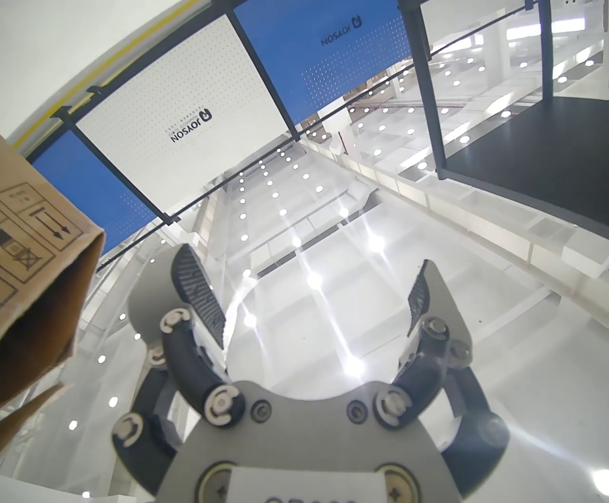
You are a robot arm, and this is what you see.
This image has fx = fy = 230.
> Depth-wise, which is further back, the surface at <505, 280> or the surface at <293, 43>? Answer in a sentence.
The surface at <505, 280> is more distant.
> Checking: how far is the surface at <98, 93> from the surface at <477, 151>? Tell me briefly.
roughly 2.43 metres
> Ranking the surface at <358, 357> and the surface at <182, 150> by distance from the camera, which comes out farther? Tell me briefly.
Farther: the surface at <358, 357>
> What's the camera depth reading for the surface at <325, 365>? Tell me briefly.
Depth: 7.01 metres.
> Depth to the surface at <98, 93>, please. Tell me briefly.
1.56 metres from the camera.
> Depth of the surface at <477, 151> from the viewer? Answer in a sentence.
I'd estimate 0.50 metres.
